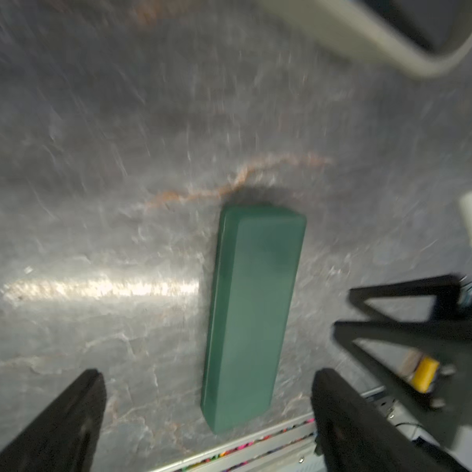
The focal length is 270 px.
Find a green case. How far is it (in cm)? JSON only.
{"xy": [259, 243], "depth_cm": 20.4}
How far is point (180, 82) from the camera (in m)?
0.167
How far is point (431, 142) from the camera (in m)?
0.305
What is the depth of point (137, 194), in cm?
17.6
